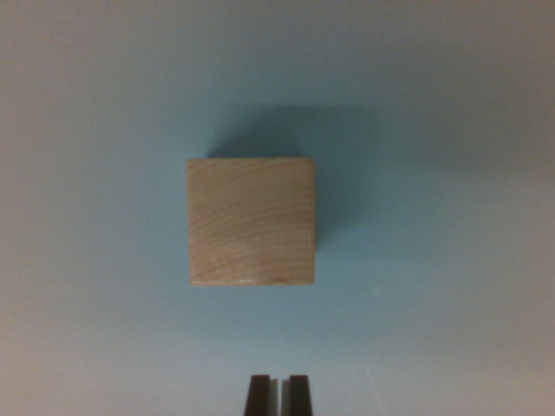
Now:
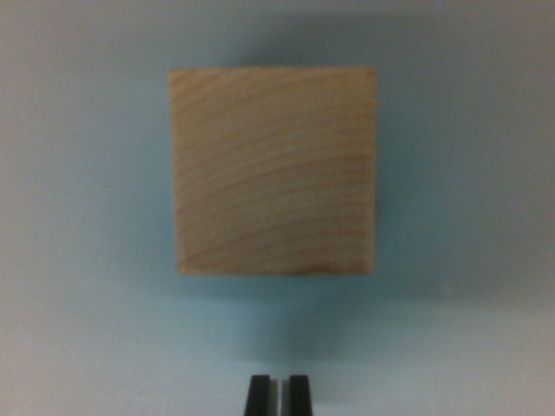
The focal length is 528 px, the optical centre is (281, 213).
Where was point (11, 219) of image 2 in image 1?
[74, 245]
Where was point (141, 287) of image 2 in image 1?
[164, 292]
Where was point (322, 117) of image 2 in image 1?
[280, 188]
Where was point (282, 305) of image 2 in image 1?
[262, 304]
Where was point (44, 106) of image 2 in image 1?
[98, 168]
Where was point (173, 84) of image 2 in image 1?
[188, 168]
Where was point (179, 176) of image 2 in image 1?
[192, 224]
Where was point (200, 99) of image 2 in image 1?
[205, 177]
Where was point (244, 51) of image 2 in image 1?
[234, 130]
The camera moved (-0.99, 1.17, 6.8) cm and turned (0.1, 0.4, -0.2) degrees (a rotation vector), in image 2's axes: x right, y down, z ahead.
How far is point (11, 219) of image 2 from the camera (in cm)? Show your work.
Same point in image 1: (74, 245)
Lens distortion: small
Corrected for the turn = (74, 245) rotated by (-0.1, -0.4, 0.2) degrees = (70, 245)
Parallax in x = 70 - 11 = 59 px
Pixels from centre = 70 - 281 = -211 px
Depth = (focal length × move right - pixels from centre × move ahead) / parallax = (528 × (-0.99) - (-211) × 6.8) / 59 = (-522.72 - (-1434.8)) / 59 = 912.08 / 59 = 15.5 cm
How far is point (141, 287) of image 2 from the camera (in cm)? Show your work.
Same point in image 1: (164, 292)
Lens distortion: small
Corrected for the turn = (164, 292) rotated by (-0.1, -0.4, 0.2) degrees = (160, 293)
Parallax in x = 160 - 141 = 19 px
Pixels from centre = 160 - 281 = -121 px
Depth = (focal length × move right - pixels from centre × move ahead) / parallax = (528 × (-0.99) - (-121) × 6.8) / 19 = (-522.72 - (-822.8)) / 19 = 300.08 / 19 = 15.8 cm
